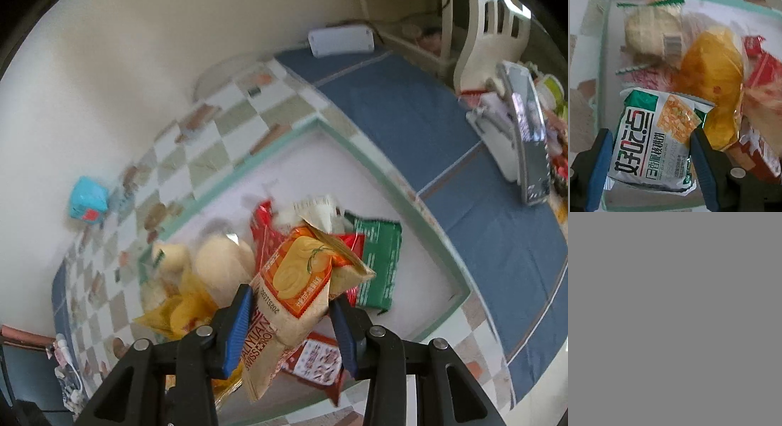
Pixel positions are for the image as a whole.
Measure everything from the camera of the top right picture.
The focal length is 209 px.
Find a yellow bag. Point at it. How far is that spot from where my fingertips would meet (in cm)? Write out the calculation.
Where the fingertips would meet: at (649, 135), depth ≈ 13.1 cm
Yellow bag: at (713, 82), depth ≈ 15.1 cm
Forward = object depth - fingertip depth = 15.1 - 13.1 = 2.0 cm
Right of the fingertips ≈ 4.8 cm
Down from the fingertips ≈ -3.4 cm
Straight-line distance = √(forward² + right² + down²) = √(2.0² + 4.8² + (-3.4)²) = 6.2 cm
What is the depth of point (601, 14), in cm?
23.0
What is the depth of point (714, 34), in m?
0.17
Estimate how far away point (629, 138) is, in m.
0.12
